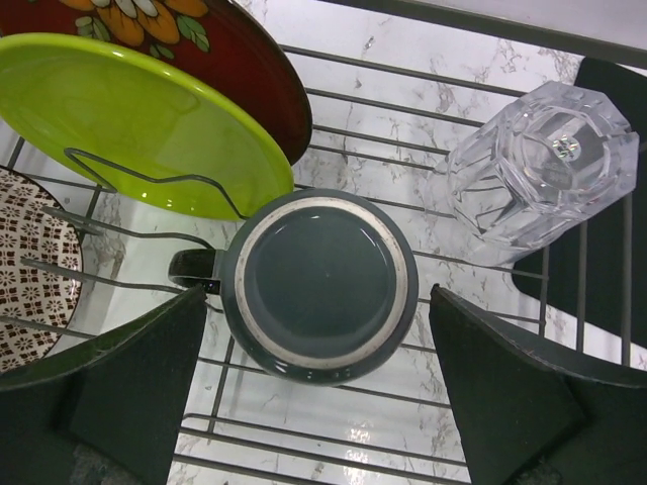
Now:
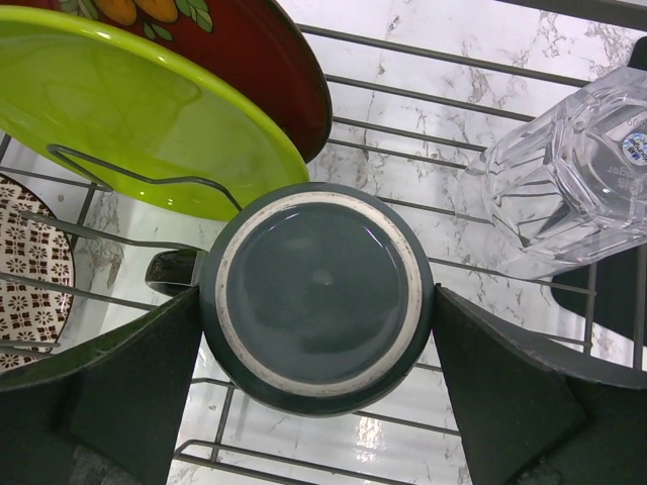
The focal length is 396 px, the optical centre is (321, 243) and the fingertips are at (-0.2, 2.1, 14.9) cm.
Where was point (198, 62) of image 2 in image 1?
[195, 76]
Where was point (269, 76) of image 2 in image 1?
[257, 89]
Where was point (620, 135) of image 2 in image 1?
[554, 138]
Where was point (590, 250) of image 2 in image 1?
[533, 235]
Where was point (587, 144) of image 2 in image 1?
[524, 145]
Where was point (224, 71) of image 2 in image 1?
[218, 84]
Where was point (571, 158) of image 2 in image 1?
[511, 156]
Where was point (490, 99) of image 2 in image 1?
[456, 110]
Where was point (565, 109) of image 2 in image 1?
[505, 115]
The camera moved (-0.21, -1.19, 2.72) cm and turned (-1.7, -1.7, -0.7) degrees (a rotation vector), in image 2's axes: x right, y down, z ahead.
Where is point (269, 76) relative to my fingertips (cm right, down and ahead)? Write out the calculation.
In image 1: (257, 89)
Lens distortion: small
Without the rotation = (257, 89) rotated by (1.7, 1.7, 0.7) degrees = (270, 75)
Disparity in x = 270 − 269 = 1 px, too small to triangulate
Depth ≈ 15.8 cm
Right of the camera = (x − centre x) × depth ÷ focal length = (269 − 321) × 15.8 ÷ 396 = -2.1 cm
Down from the camera = (y − centre y) × depth ÷ focal length = (76 − 243) × 15.8 ÷ 396 = -6.7 cm
From the fingertips = (right, down, depth) − fingertips = (-2.1, -6.7, 15.8) − (-0.2, 2.1, 14.9) = (-1.9, -8.8, 0.9) cm
Would closing now pinch that exact spot? no
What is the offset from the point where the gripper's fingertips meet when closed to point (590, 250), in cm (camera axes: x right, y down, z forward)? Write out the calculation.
In image 1: (533, 235)
Lens distortion: small
Without the rotation = (533, 235) rotated by (1.7, 1.7, 0.7) degrees = (549, 226)
Disparity in x = 549 − 590 = -41 px
Pixels from centre = 549 − 321 = 228 px
Depth = (focal length × move right − pixels from centre × move ahead) ÷ disparity = (396 × (-0.21) − 228 × 2.72) ÷ (-41) = (-83.16 − 620.16) ÷ (-41) = -703.32 ÷ (-41) = 17.2 cm
Right of the camera ≈ 11.9 cm
Down from the camera ≈ 0.3 cm
From the fingertips = (right, down, depth) − fingertips = (11.9, 0.3, 17.2) − (-0.2, 2.1, 14.9) = (12.1, -1.8, 2.3) cm
Would closing now pinch that exact spot? no
